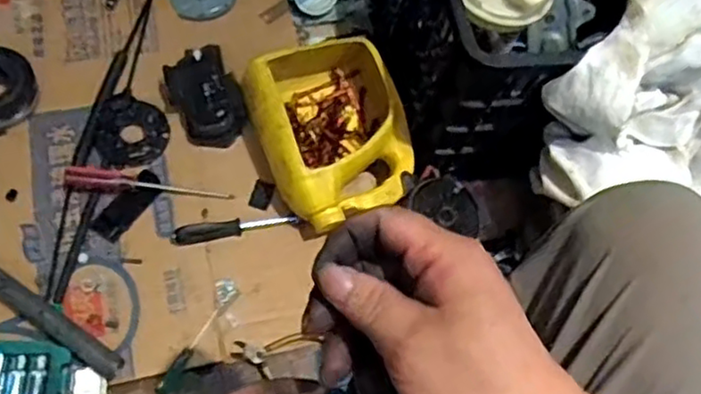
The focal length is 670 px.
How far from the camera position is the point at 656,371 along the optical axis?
359mm

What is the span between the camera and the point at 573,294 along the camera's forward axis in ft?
1.27

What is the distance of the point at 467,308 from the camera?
0.27 metres

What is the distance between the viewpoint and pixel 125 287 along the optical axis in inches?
31.16

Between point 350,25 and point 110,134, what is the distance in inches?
15.29

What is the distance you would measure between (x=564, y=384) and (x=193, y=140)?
69.4 cm

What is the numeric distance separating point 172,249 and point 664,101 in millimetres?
595

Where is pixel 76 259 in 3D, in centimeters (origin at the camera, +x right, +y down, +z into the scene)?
(-32.8, 7.5, 79.5)

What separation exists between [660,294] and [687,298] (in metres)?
0.01

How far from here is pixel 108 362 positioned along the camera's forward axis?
728mm

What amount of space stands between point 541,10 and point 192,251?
0.50m

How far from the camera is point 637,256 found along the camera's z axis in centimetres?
37.3

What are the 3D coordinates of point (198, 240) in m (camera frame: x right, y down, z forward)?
(-0.186, 0.053, 0.816)

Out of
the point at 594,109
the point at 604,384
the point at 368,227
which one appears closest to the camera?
the point at 368,227

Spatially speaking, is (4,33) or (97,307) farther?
(4,33)

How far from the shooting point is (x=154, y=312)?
0.78 meters

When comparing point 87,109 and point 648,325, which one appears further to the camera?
point 87,109

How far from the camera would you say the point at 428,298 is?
28.1cm

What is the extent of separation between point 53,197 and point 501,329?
71.6 cm

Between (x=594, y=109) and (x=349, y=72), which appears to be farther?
(x=349, y=72)

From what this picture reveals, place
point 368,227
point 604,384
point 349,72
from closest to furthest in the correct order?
1. point 368,227
2. point 604,384
3. point 349,72

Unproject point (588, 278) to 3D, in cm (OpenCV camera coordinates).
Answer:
(13.7, 4.7, 38.5)

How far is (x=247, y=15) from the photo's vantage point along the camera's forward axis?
980 mm
